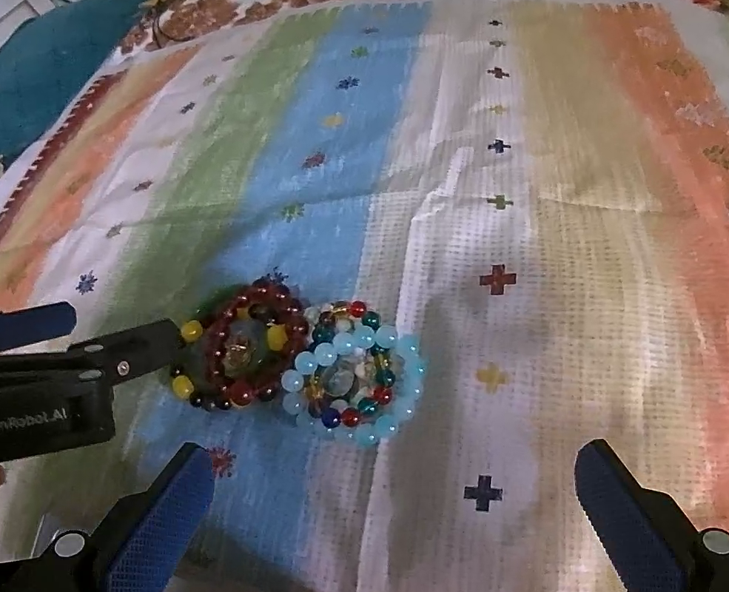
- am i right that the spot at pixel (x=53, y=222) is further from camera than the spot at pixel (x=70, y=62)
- No
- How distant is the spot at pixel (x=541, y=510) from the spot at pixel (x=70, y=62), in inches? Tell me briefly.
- Around 37.3 in, point to point.
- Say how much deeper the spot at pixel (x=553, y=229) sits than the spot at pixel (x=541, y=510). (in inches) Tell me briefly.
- Something like 3.1 in.
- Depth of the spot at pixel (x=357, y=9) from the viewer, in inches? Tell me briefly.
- About 20.4 in from the camera.
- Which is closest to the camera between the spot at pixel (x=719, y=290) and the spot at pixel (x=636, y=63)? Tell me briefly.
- That would be the spot at pixel (x=719, y=290).
